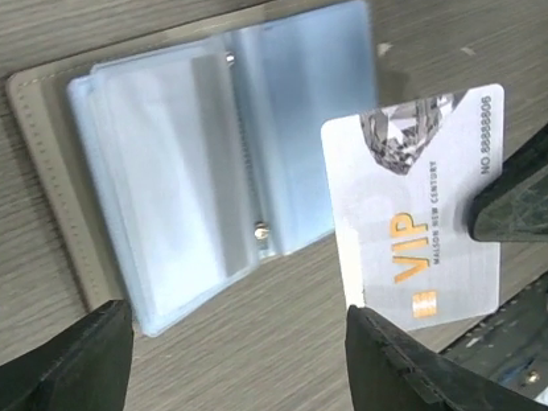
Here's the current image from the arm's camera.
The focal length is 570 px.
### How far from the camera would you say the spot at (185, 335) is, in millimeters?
240 mm

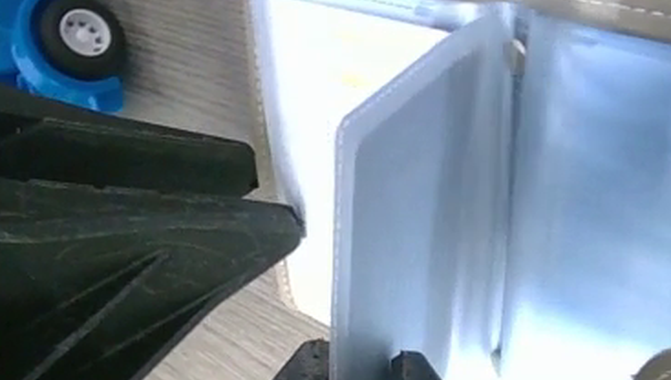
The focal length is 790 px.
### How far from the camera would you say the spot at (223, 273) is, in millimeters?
194 mm

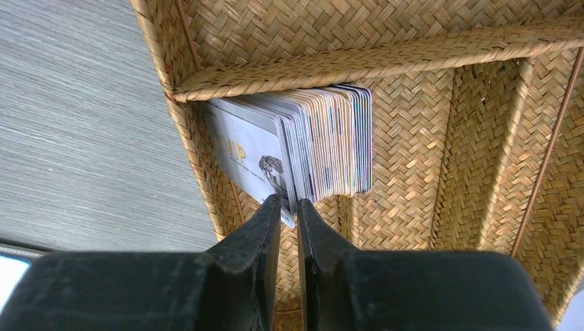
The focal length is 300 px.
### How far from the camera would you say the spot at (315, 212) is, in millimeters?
116 mm

